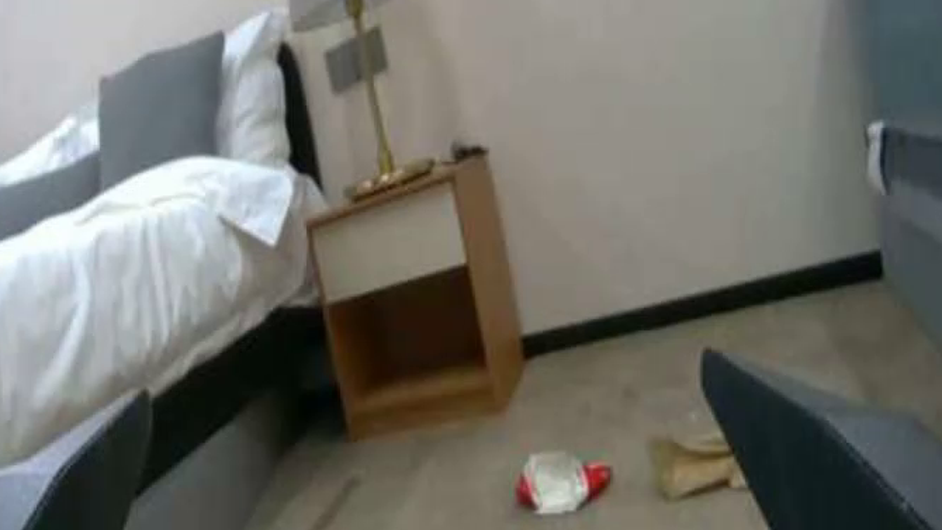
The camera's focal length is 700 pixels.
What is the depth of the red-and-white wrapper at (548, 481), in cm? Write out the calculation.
Real size ≈ 12.0 cm
Edges: (522, 473), (595, 497)
Size in pixels = √((595 - 522)² + (497 - 473)²) = 77 px
Distance = focal length × real size / size in pixels = 700 × 12.0 / 77 = 109.1 cm
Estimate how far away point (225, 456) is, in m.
1.444
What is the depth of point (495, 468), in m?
1.344
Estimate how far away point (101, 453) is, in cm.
11.5
